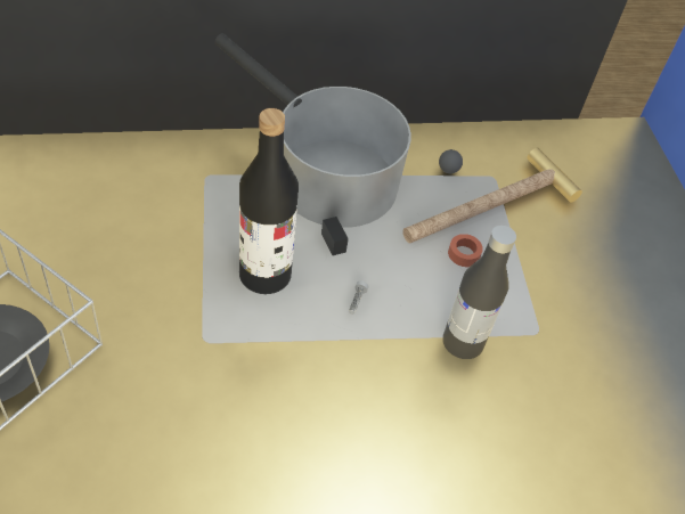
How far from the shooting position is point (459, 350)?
3.743ft

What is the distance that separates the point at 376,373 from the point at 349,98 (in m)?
0.46

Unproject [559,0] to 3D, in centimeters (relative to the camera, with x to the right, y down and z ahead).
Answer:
(41.3, -48.9, 158.0)

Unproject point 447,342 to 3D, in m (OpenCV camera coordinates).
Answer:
(0.145, 0.118, 1.152)

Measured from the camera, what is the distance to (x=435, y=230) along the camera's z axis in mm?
1281

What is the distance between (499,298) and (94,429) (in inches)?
20.96

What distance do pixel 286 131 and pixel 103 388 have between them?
0.49 m

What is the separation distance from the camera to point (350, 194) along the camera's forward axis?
1225mm

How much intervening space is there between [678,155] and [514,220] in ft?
1.12

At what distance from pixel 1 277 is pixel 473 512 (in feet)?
2.33

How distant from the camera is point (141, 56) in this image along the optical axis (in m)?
1.54

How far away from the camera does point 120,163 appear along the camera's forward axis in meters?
1.33

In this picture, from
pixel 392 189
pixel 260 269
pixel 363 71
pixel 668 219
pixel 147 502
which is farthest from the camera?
pixel 363 71

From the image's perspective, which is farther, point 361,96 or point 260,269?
point 361,96

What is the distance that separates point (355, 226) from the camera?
128.8cm

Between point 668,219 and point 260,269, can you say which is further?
point 668,219

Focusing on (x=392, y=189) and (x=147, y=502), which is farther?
(x=392, y=189)

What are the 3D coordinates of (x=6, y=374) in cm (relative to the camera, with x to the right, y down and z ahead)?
(-42.9, 15.0, 106.7)

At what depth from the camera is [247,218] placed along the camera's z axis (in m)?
1.08

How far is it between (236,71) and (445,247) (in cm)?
58.9

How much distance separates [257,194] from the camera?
1042 mm

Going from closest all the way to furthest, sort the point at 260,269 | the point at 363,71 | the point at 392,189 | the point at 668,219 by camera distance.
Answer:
the point at 260,269 < the point at 392,189 < the point at 668,219 < the point at 363,71

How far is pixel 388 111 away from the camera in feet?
4.32
